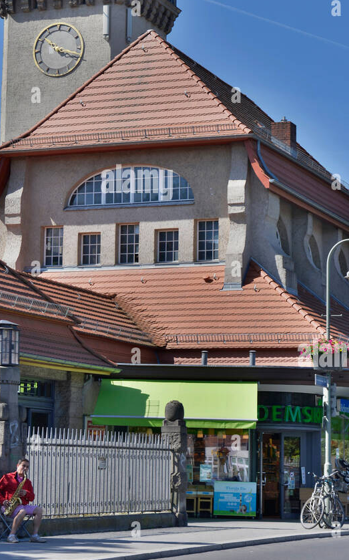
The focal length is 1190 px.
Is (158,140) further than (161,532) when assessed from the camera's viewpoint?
Yes

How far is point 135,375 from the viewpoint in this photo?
3444 centimetres

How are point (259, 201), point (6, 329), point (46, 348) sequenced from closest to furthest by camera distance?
point (6, 329) → point (46, 348) → point (259, 201)

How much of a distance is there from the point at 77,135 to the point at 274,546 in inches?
806

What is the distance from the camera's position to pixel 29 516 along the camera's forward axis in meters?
20.8

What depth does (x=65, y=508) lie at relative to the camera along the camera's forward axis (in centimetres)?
2318

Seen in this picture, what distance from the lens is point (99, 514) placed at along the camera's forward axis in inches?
953

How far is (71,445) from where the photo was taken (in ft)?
77.9

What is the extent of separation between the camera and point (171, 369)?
3408 cm

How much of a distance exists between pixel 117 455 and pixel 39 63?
93.4 feet

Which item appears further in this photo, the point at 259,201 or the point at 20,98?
the point at 20,98

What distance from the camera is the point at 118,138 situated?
39.2 metres

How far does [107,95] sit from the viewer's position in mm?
41126

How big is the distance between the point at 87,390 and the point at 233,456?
14.4 feet

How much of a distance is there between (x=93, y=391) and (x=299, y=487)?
6.50 meters

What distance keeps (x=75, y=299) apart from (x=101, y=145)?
661 cm

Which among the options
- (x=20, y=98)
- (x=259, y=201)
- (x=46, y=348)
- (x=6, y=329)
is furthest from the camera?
(x=20, y=98)

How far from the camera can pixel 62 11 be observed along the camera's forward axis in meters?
50.1

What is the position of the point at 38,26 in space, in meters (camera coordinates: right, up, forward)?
(-5.81, 10.80, 50.32)

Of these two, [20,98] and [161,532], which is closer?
[161,532]

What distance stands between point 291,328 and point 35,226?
1073cm

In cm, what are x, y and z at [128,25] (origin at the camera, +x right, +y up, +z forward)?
(-192, 1066, 4948)

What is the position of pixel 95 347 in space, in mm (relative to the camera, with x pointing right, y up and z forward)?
(-2195, -1850, 33069)
